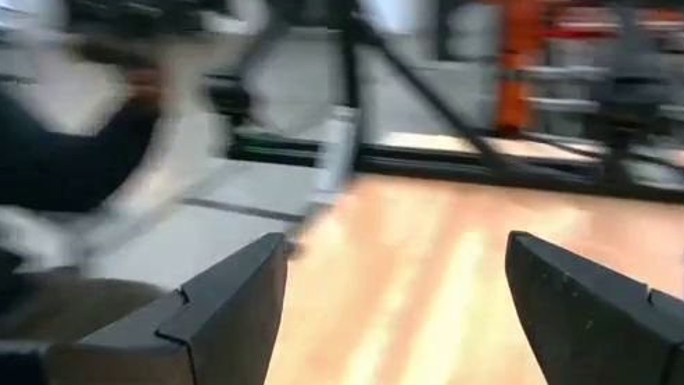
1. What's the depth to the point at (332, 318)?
42.3 centimeters
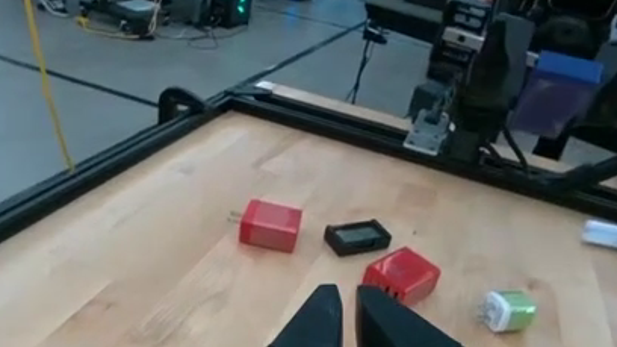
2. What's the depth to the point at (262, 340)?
37.4 centimeters
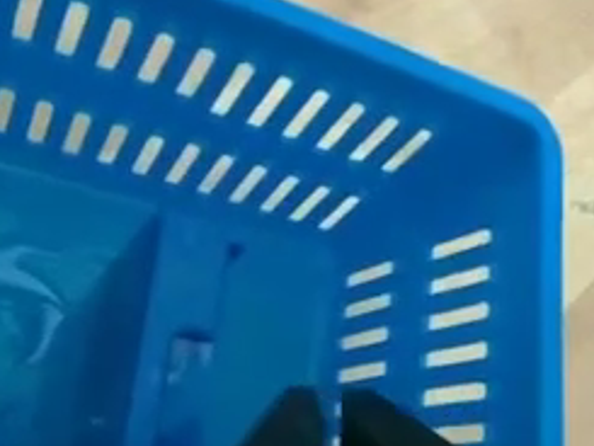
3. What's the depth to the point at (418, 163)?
15.1 centimeters
